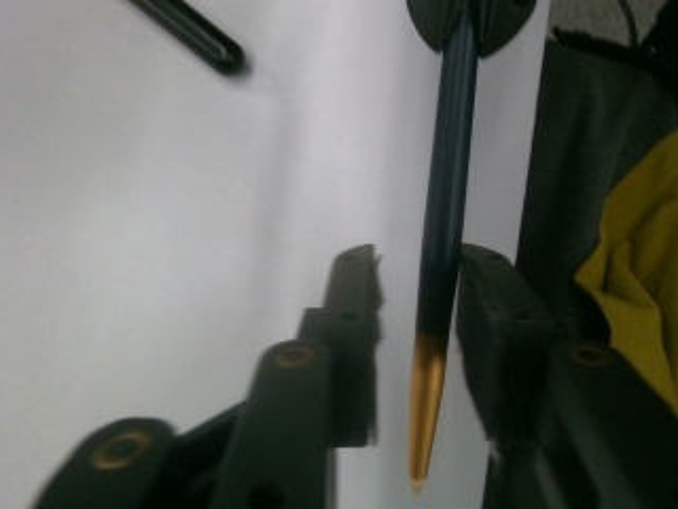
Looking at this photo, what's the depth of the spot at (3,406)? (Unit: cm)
It's roughly 14.2 cm from the lens.
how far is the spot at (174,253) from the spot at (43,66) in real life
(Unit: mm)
My estimate is 76 mm.
